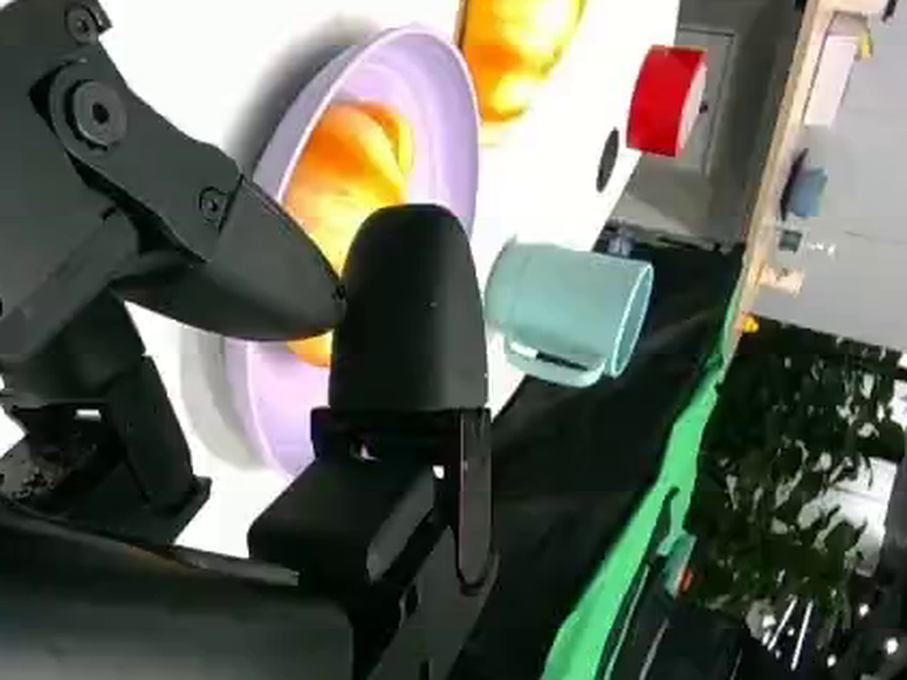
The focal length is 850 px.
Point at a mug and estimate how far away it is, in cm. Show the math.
Location: (567, 309)
Edge pixels: (550, 380), (576, 252)
Apparent size = √((576 − 550)² + (380 − 252)²) = 131 px
True size ≈ 8.6 cm
Depth = focal length × true size / apparent size = 850 × 8.6 / 131 = 55.8 cm
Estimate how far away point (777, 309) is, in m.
2.300
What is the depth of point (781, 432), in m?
3.570
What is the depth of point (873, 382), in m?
3.632
